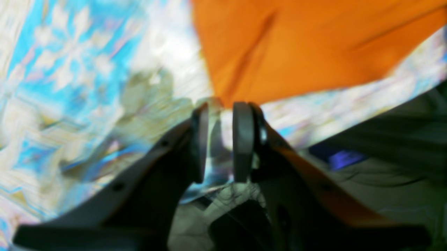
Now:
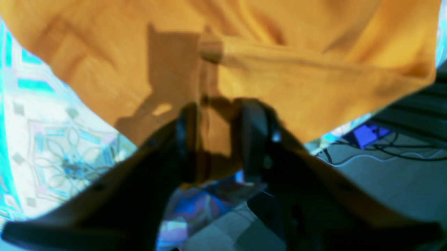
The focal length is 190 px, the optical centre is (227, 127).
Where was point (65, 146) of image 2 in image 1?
[185, 78]
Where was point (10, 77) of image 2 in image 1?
[170, 19]
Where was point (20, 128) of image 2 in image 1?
[158, 55]
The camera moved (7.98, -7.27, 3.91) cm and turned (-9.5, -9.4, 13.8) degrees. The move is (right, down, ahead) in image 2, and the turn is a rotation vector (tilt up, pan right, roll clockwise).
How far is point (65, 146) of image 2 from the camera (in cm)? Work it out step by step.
Match in image 1: (185, 78)
Lens distortion: small
Corrected for the turn = (185, 78) rotated by (9.5, 9.4, -13.8) degrees = (201, 53)
Parallax in x = 201 − 65 = 136 px
Pixels from centre = 201 − 227 = -26 px
Depth = (focal length × move right − pixels from centre × move ahead) ÷ parallax = (190 × 7.98 − (-26) × 3.91) ÷ 136 = (1516.2 − (-101.66)) ÷ 136 = 1617.86 ÷ 136 = 11.9 cm
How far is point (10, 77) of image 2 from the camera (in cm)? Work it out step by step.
Match in image 1: (170, 19)
Lens distortion: too large to triangulate
Depth by eye ≈ 10.6 cm
